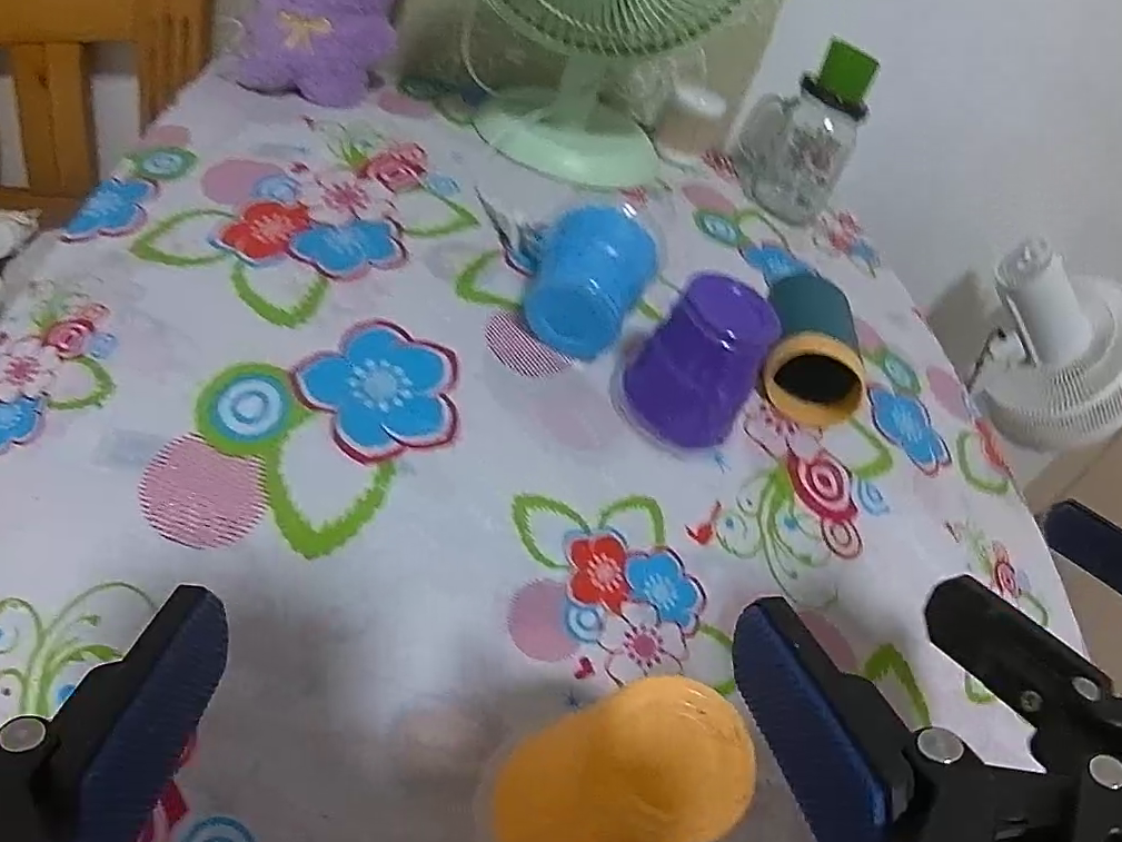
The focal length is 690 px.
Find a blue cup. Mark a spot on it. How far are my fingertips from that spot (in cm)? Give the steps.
Where the fingertips would meet: pixel (472, 583), depth ~ 13.1 cm
Blue cup: pixel (599, 253), depth ~ 36.7 cm
Forward = object depth - fingertip depth = 36.7 - 13.1 = 23.6 cm
Right of the fingertips ~ 7.0 cm
Down from the fingertips ~ -11.9 cm
Distance = sqrt(forward**2 + right**2 + down**2) = sqrt(23.6**2 + 7.0**2 + (-11.9)**2) = 27.3 cm
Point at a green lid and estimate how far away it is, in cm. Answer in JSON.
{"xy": [846, 72], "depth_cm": 50.3}
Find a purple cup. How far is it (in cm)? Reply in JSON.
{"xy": [686, 384], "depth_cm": 32.9}
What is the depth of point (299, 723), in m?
0.222
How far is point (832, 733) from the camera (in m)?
0.075
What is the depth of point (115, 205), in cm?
40.0
